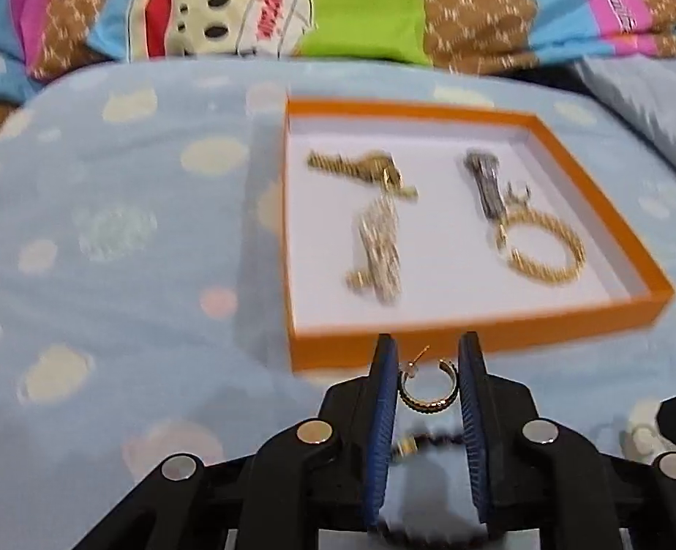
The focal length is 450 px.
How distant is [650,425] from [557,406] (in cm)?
5.5

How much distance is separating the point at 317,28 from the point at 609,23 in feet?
1.404

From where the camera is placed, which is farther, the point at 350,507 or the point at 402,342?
the point at 402,342

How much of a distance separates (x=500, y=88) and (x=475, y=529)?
43.9 centimetres

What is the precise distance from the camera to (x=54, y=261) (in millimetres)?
230

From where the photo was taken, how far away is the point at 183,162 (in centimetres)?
29.7

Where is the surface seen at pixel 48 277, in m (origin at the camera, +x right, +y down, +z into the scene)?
(-0.169, 0.006, 0.222)

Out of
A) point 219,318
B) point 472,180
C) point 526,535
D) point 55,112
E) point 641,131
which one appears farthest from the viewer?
point 641,131

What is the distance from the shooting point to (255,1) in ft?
1.399

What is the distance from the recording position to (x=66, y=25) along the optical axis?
404 mm

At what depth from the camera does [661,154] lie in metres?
0.384

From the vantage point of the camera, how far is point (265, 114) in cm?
34.7

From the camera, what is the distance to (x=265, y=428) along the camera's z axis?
0.180 metres

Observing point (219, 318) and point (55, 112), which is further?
point (55, 112)

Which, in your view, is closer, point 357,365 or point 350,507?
point 350,507

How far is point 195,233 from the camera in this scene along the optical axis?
0.254 meters

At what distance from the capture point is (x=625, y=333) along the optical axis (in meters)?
0.216

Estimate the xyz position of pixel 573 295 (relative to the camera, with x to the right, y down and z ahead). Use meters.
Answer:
(0.135, 0.014, 0.237)

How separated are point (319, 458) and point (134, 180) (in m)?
0.264

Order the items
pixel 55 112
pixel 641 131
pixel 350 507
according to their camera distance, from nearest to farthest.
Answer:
pixel 350 507 → pixel 55 112 → pixel 641 131

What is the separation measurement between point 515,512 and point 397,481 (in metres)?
0.112

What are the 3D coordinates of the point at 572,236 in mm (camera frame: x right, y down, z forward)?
(152, -24, 264)

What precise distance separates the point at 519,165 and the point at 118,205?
0.296m
